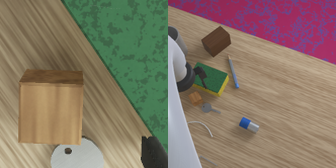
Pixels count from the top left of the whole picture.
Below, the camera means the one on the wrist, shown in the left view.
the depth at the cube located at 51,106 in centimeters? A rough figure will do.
16 cm

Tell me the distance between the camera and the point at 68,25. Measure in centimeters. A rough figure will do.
18 cm

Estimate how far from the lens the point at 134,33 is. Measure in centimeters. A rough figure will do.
14 cm

